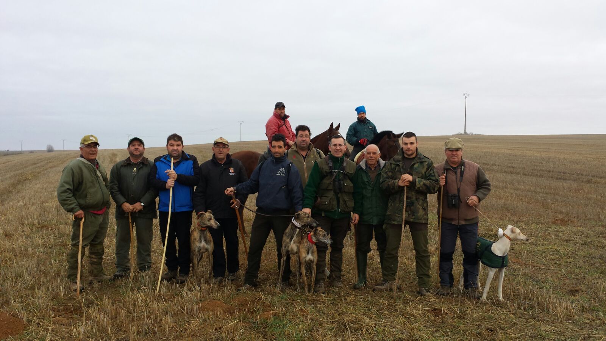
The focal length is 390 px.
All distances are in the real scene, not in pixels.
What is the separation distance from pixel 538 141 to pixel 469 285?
195 ft

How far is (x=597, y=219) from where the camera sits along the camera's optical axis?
35.3 ft

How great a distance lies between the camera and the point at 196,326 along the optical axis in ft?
15.4

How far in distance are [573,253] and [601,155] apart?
25.3 m

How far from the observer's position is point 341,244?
636cm

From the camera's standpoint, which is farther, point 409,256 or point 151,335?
point 409,256

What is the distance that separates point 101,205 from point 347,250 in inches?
189

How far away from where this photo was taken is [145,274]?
21.5 feet

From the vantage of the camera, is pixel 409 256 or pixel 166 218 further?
pixel 409 256

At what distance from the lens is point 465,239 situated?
6.11m

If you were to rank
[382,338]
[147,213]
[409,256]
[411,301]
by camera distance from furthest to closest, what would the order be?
[409,256] → [147,213] → [411,301] → [382,338]

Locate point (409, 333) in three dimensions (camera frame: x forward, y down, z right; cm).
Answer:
(453, 188, 123)

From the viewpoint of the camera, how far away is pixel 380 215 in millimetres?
6277

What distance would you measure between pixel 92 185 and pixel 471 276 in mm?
6135

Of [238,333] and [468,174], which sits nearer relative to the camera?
[238,333]

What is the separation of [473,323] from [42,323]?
5307mm

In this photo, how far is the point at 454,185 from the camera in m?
6.14

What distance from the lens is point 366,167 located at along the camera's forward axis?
6.57 m

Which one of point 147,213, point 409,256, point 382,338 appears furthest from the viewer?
point 409,256

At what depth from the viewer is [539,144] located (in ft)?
157

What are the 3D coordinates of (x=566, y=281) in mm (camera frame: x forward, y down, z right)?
(6695, 1892, 4482)

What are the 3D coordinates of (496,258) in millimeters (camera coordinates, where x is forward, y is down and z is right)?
(5746, 1280, 2824)

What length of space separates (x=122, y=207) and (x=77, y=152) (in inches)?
2309
